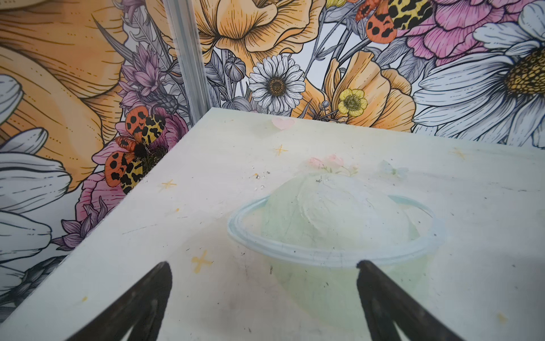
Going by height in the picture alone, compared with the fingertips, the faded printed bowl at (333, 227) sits higher.
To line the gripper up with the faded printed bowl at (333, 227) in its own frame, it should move 3.5 in right and 3.5 in down.
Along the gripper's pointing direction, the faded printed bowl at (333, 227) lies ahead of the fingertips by 4.8 in.
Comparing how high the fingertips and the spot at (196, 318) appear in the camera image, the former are higher.
